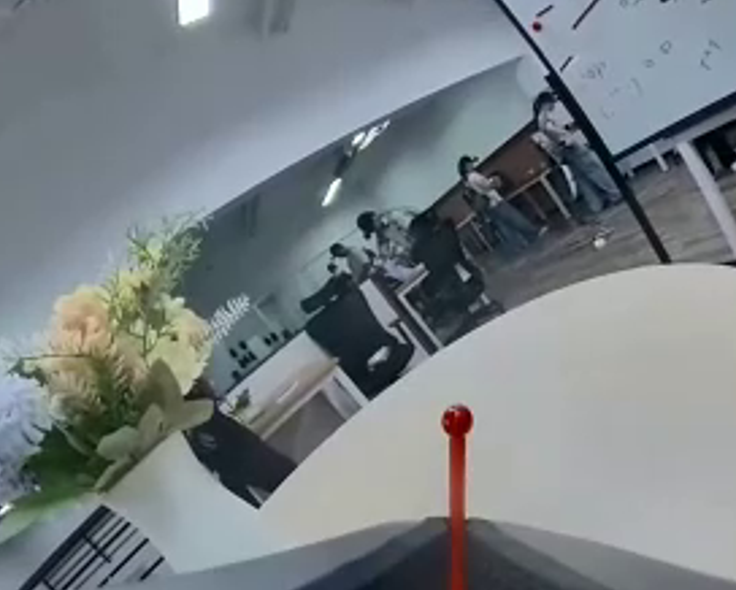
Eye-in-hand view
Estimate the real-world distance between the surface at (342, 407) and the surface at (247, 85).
The surface at (247, 85) lies at a distance from the surface at (342, 407) of about 2.65 metres.

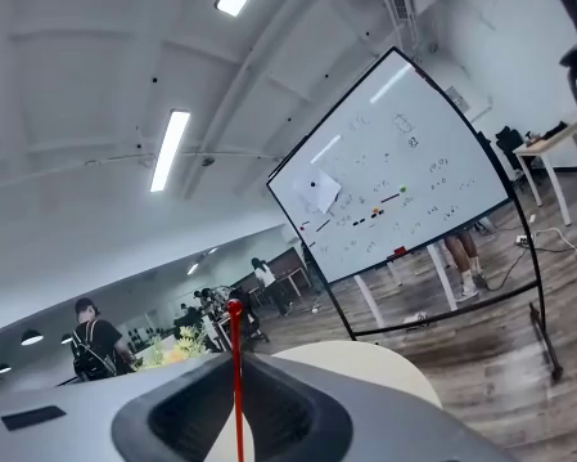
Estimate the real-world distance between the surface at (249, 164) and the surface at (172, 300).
The surface at (172, 300) lies at a distance from the surface at (249, 164) of about 3.45 metres.

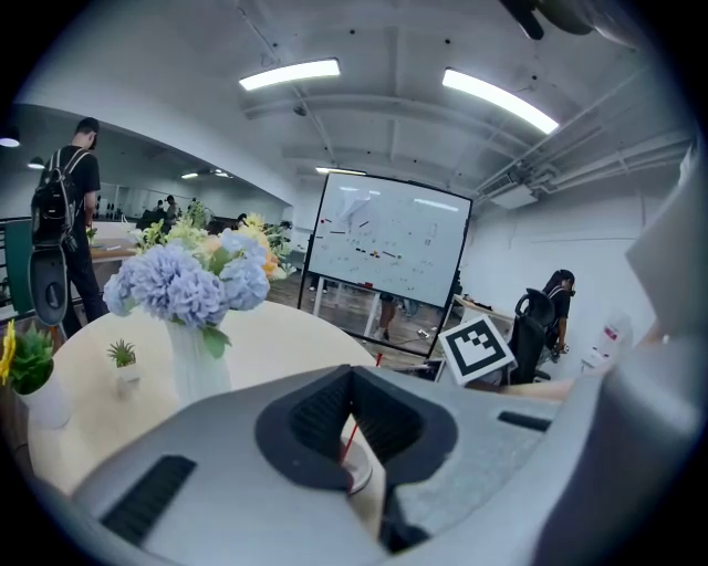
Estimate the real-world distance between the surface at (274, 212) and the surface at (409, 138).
The surface at (409, 138) lies at a distance from the surface at (274, 212) of about 3.53 metres.

